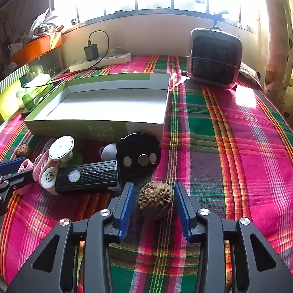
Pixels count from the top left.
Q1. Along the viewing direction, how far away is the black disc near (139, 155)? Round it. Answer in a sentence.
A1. It's 13 cm away.

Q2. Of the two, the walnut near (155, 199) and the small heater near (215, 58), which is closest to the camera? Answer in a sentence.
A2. It looks like the walnut is nearer.

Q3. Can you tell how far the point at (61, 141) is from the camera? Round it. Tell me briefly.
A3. Close to 14 cm.

